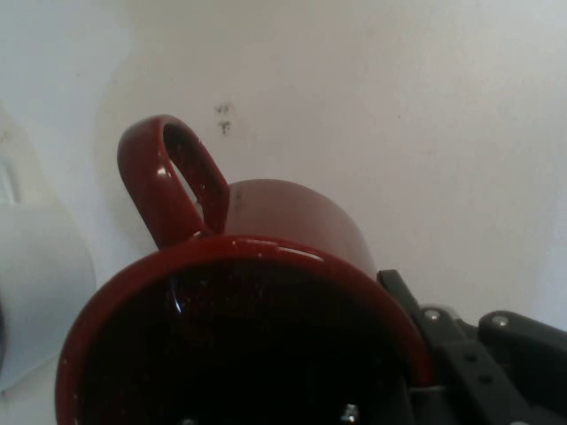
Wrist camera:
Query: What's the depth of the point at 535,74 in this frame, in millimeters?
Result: Roughly 237 millimeters
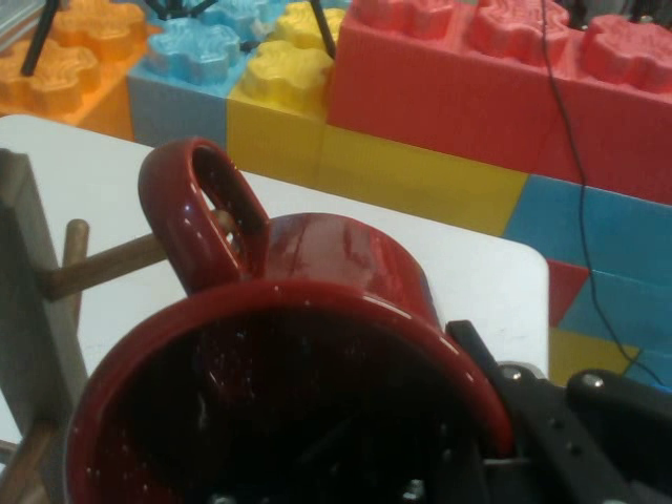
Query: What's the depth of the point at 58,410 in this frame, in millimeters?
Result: Roughly 232 millimeters
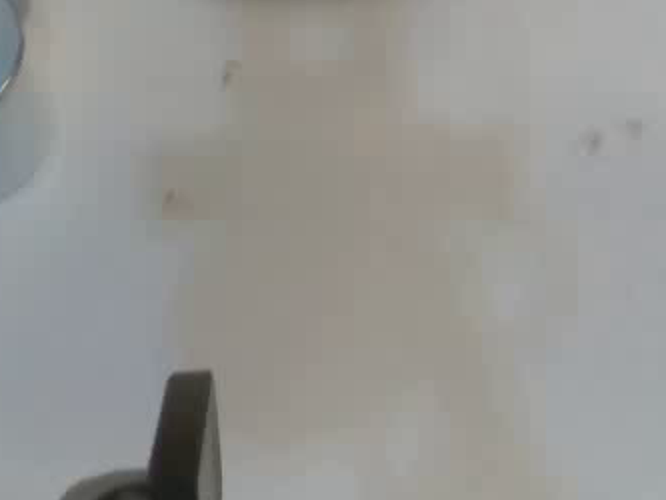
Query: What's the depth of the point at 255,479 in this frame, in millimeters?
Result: Roughly 522 millimeters
